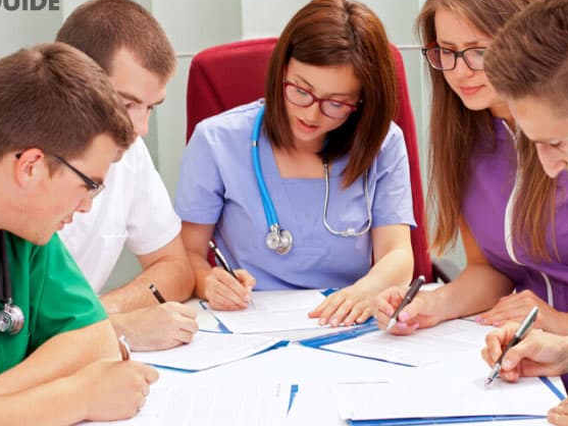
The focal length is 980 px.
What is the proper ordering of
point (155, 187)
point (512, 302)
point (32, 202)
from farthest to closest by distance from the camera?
1. point (155, 187)
2. point (512, 302)
3. point (32, 202)

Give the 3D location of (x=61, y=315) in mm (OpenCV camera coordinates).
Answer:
(-343, 158, 1529)

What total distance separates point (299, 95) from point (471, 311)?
1.97ft

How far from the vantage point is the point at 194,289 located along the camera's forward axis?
220 centimetres

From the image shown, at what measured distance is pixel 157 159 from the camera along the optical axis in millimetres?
3385

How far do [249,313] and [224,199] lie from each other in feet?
1.31

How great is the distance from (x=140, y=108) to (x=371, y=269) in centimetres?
61

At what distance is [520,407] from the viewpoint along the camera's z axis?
140 centimetres

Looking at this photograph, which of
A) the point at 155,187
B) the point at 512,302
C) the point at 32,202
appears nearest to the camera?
the point at 32,202

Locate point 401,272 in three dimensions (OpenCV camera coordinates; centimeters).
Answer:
(26, 13, 215)

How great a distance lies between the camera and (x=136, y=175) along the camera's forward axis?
220 centimetres

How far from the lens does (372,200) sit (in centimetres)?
230

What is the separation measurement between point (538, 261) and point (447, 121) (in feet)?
1.14

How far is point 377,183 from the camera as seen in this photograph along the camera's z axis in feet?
7.58

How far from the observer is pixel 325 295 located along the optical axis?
213cm

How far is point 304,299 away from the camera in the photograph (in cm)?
209

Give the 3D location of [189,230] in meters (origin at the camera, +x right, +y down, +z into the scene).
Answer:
(-0.22, 0.04, 2.30)

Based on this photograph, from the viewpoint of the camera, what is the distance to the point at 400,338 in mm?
1783

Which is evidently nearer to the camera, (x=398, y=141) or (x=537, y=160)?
(x=537, y=160)

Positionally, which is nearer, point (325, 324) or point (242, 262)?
point (325, 324)

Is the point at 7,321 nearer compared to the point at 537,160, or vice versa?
the point at 7,321

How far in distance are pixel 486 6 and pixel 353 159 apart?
0.50 meters

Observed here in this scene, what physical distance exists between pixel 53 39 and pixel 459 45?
5.83ft
